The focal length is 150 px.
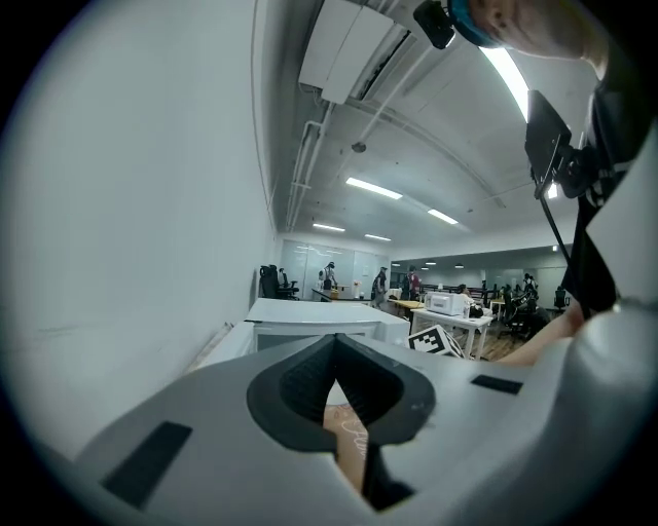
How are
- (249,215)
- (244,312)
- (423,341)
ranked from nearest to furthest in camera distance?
1. (423,341)
2. (249,215)
3. (244,312)

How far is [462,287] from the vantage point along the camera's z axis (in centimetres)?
306.6

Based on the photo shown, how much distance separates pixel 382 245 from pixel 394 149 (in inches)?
149.68

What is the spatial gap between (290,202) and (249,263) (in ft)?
6.972

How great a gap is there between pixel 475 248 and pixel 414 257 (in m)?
2.230

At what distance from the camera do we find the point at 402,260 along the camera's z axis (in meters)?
5.530

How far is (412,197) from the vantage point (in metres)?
4.034

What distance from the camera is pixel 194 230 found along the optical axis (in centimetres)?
51.3

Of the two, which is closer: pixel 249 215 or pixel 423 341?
pixel 423 341

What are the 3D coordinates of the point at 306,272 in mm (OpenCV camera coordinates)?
(-837, 445, 5357)

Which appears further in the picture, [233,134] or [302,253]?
[302,253]

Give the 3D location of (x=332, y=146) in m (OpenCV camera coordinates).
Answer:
(0.034, -2.214, 2.617)

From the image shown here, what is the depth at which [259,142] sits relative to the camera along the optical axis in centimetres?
107.2

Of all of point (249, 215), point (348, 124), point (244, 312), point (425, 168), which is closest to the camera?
point (249, 215)

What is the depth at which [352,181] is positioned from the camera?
2.523m

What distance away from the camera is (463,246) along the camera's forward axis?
179.30 inches

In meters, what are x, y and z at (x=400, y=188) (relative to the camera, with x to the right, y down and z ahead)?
(1.857, -1.917, 3.726)

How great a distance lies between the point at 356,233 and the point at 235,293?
16.571 feet

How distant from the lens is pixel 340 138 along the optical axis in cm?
238.2

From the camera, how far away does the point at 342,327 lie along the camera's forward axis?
374mm

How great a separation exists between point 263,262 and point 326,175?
2.600m

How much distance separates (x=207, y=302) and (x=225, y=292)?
309 mm

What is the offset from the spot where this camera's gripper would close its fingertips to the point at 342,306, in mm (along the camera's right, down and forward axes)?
(38, 127, 472)

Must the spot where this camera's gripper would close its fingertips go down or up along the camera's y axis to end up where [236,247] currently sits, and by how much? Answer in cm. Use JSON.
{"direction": "up", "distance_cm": 16.0}

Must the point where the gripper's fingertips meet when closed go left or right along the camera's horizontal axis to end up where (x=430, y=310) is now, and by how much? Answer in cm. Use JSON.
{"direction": "right", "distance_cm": 127.7}

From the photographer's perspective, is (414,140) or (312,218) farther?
(312,218)

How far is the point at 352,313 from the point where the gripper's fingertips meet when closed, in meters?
0.390
